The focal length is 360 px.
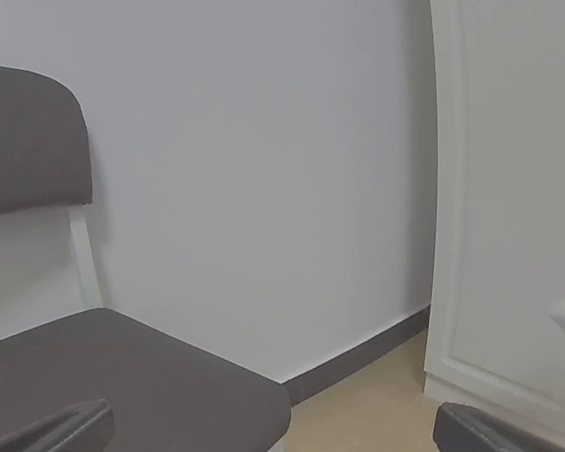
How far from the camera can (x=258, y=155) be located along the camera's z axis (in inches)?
28.46

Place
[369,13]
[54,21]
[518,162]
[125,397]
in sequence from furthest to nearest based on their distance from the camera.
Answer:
[369,13]
[518,162]
[54,21]
[125,397]

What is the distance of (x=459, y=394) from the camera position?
791 mm

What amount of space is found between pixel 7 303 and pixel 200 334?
36.6 cm

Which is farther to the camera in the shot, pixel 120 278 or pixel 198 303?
pixel 198 303

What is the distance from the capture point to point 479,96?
2.113 ft

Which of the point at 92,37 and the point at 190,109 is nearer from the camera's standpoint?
the point at 92,37

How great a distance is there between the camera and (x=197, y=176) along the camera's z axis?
650 millimetres

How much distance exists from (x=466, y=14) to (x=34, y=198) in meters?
0.834

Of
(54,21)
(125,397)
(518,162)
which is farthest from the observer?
(518,162)

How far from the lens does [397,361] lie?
1066mm

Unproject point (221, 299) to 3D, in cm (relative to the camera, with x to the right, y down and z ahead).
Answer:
(-12.5, 15.0, 71.8)

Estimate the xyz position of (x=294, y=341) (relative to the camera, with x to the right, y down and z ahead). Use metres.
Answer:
(0.031, 0.286, 0.860)

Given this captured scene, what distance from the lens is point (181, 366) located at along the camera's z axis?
1.126 feet

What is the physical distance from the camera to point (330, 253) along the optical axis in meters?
0.891

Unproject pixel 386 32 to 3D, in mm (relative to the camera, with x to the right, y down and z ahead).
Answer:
(291, -538, 909)

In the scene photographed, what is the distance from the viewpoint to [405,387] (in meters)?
0.931

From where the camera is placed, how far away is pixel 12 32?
1.381 feet

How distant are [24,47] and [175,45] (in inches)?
10.01

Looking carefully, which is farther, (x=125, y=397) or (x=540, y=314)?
(x=540, y=314)

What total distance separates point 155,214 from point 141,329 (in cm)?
24.3

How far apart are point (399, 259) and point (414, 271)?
0.106 m

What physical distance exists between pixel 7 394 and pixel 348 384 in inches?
34.65
